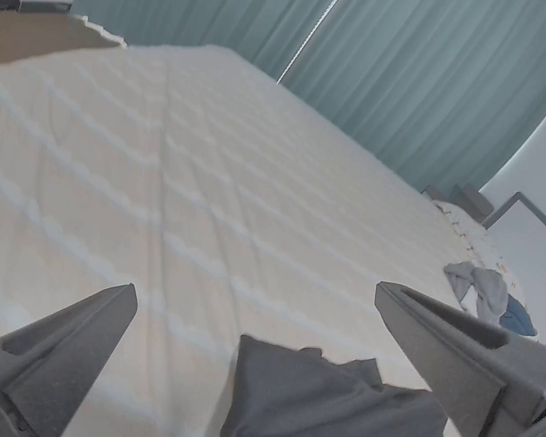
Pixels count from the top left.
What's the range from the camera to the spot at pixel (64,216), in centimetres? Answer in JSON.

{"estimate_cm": 19.4}

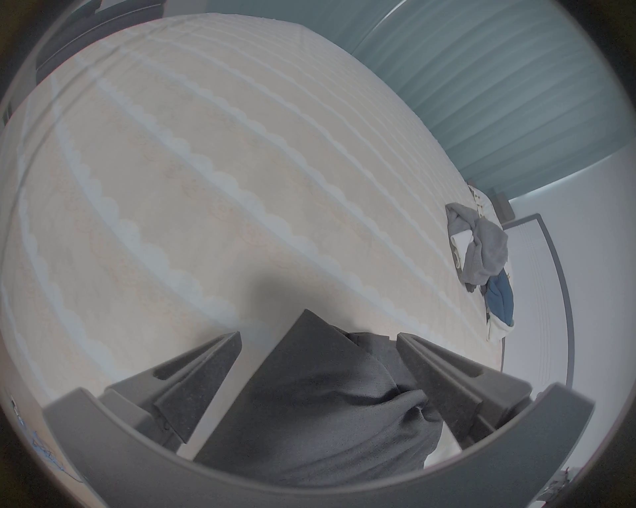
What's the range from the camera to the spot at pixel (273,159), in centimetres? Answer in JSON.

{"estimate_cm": 15.2}

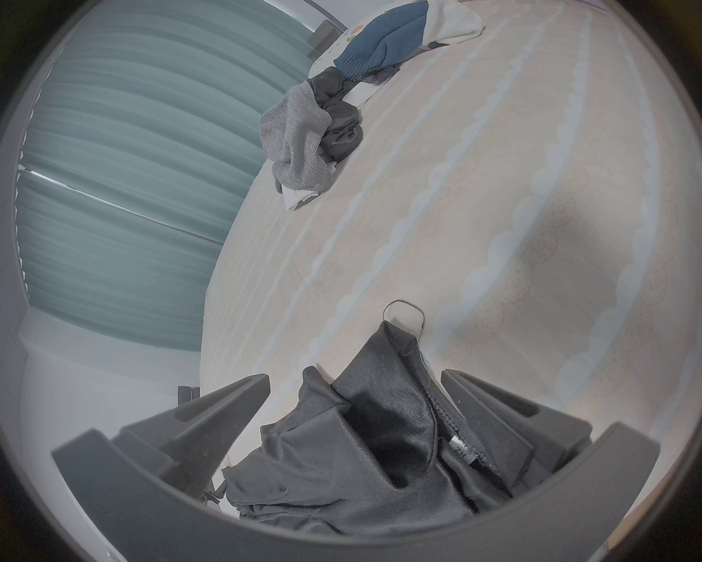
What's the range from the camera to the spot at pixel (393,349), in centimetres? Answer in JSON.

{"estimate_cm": 12.1}

